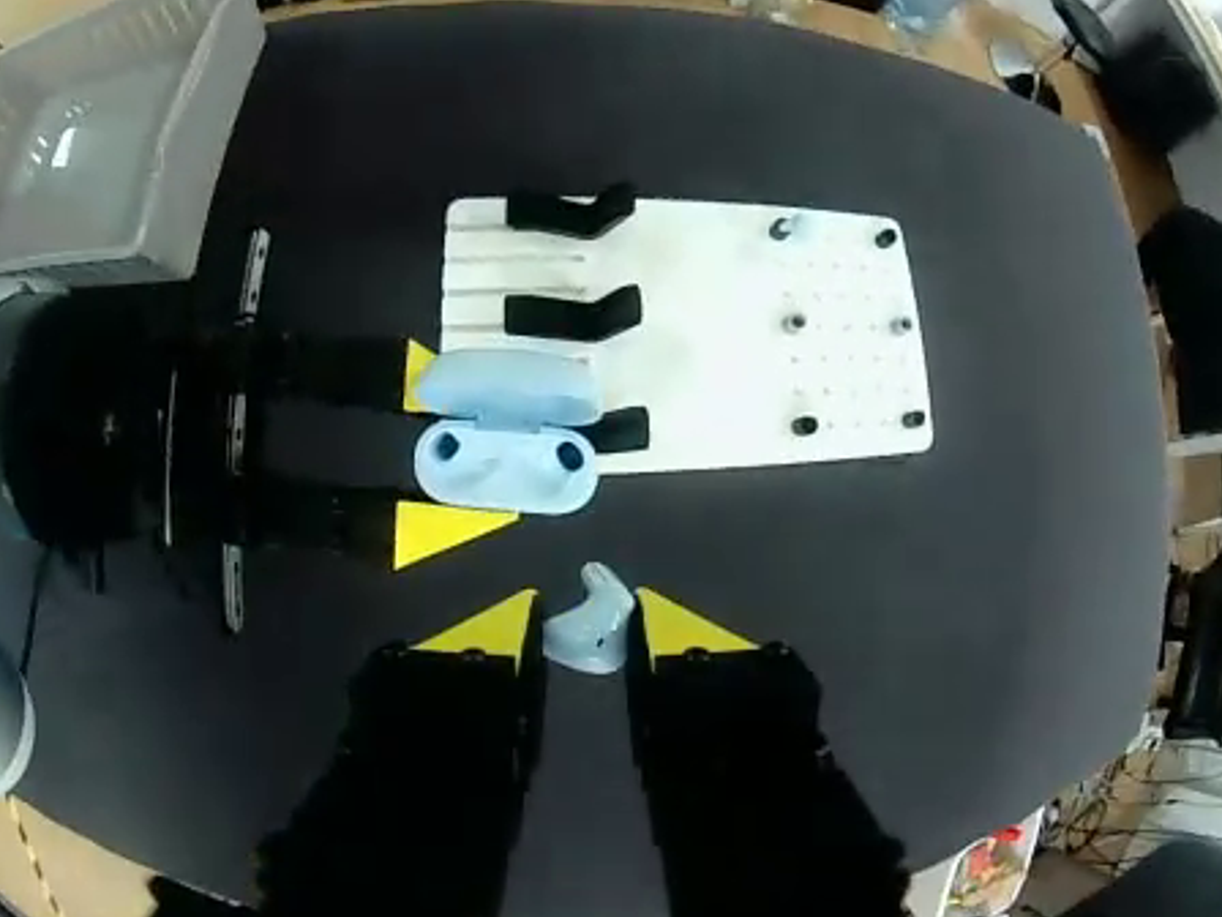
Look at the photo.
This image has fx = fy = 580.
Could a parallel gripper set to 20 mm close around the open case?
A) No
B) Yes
A
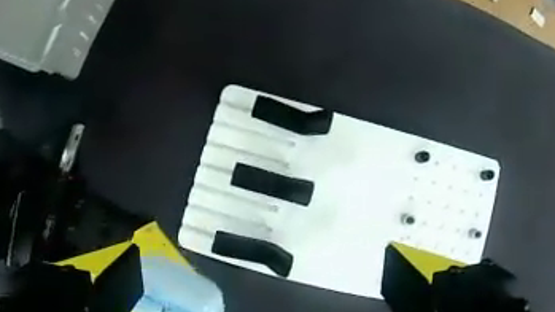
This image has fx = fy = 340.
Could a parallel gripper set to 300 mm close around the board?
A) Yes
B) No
A
